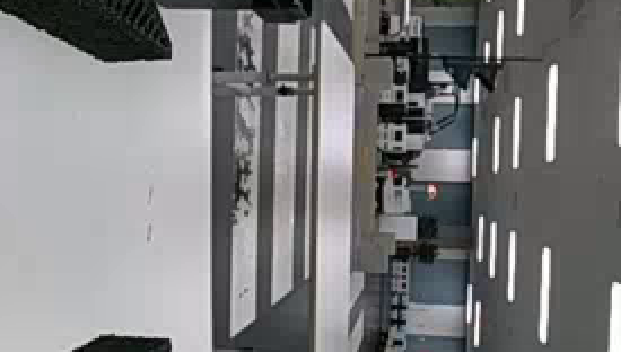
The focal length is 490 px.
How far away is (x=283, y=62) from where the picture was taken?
3.55 meters

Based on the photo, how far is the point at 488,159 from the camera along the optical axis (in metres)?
11.36

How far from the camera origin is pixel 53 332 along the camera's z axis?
36.6 centimetres

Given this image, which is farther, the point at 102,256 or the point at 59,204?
the point at 102,256

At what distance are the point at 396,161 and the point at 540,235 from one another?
4.08m

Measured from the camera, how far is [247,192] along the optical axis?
2886mm

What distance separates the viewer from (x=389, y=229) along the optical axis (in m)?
10.55

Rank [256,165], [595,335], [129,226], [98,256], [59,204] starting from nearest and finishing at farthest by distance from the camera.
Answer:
[59,204]
[98,256]
[129,226]
[256,165]
[595,335]

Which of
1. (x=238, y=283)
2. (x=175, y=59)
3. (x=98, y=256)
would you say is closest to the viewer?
(x=98, y=256)

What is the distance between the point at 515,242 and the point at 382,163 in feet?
10.30

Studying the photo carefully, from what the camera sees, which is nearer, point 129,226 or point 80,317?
point 80,317

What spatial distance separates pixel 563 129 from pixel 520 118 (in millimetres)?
2503

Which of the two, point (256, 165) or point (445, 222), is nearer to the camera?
point (256, 165)

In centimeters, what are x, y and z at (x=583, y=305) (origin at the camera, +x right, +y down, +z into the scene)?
(280.0, 133.0, 471.9)

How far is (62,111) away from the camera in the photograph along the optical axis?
373 mm

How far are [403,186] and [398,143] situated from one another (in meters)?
0.87

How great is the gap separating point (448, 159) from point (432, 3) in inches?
147.90

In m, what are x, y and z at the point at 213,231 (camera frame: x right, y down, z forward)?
(-0.474, 0.277, 2.468)

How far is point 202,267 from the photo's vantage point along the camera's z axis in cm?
59.9

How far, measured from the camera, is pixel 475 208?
38.812 ft

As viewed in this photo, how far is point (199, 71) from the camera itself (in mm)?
585

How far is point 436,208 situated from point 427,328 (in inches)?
124.56

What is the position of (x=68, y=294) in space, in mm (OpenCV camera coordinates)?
(-181, 90, 381)
